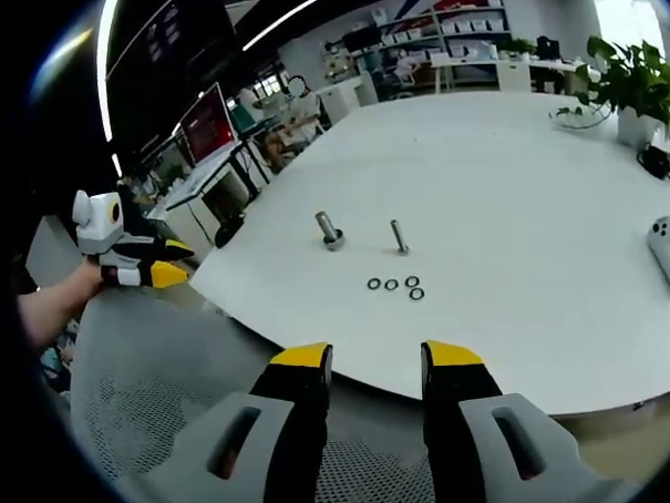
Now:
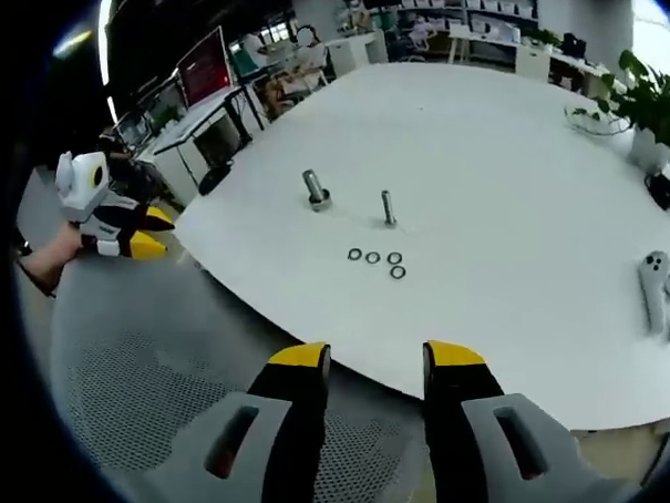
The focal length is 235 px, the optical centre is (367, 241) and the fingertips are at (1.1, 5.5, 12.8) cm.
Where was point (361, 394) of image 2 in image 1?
[385, 411]
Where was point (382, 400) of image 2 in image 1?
[405, 415]
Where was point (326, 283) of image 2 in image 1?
[349, 313]
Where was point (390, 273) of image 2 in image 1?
[409, 295]
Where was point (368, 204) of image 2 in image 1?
[380, 236]
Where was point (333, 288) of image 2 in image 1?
[357, 317]
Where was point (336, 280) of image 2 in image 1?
[357, 310]
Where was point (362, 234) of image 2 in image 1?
[378, 264]
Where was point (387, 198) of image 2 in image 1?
[396, 227]
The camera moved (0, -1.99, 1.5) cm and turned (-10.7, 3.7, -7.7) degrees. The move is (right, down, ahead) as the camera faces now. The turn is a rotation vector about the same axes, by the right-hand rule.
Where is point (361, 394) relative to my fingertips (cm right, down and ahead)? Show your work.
Same point in image 1: (385, 411)
Lens distortion: too large to triangulate
Depth ≈ 20.8 cm
Right of the camera ≈ -0.6 cm
Down from the camera ≈ 16.1 cm
Offset = (right, down, depth) - fingertips = (-0.6, 16.1, 20.8) - (1.1, 5.5, 12.8) = (-1.7, 10.6, 8.0) cm
Between the fingers? no
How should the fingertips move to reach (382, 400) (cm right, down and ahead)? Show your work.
Same point in image 1: (405, 415)
Lens distortion: too large to triangulate
Depth ≈ 20.1 cm
Right of the camera ≈ 1.6 cm
Down from the camera ≈ 16.4 cm
Offset = (right, down, depth) - fingertips = (1.6, 16.4, 20.1) - (1.1, 5.5, 12.8) = (0.5, 10.9, 7.3) cm
Between the fingers? no
